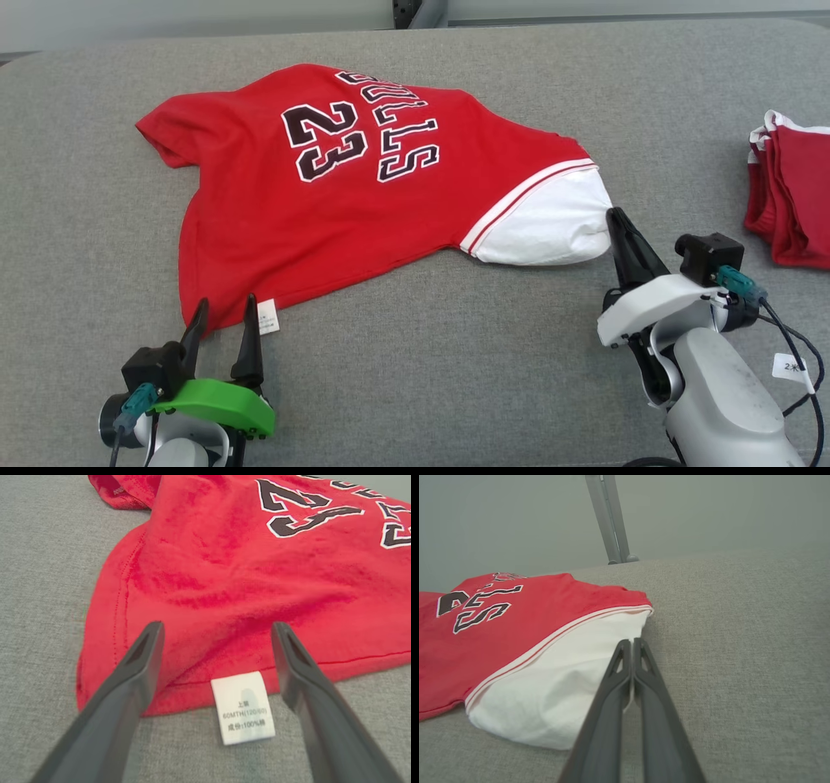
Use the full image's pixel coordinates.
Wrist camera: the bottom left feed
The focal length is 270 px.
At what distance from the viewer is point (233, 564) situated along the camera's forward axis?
184 mm

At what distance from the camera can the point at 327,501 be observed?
242 mm

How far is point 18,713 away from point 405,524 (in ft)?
1.02

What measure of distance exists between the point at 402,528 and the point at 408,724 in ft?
0.56

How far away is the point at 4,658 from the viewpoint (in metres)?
0.14

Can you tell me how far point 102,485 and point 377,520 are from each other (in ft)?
0.81

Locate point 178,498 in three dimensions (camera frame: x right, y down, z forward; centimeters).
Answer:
(-2.0, -9.8, 19.6)

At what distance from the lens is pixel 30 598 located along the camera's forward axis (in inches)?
6.25

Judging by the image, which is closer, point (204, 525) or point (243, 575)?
point (243, 575)

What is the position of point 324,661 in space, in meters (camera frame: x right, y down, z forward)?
(0.069, 0.019, 0.155)

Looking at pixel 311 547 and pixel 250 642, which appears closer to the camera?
pixel 250 642

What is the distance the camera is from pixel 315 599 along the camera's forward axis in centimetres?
17.2

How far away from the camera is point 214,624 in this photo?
146 millimetres

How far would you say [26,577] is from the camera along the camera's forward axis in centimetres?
16.9

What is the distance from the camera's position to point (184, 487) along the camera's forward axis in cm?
20.2

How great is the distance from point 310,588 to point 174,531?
101 millimetres

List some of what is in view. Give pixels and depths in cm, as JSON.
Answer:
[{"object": "hem", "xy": [187, 696], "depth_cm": 13.4}, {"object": "white label", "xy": [242, 709], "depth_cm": 12.8}]
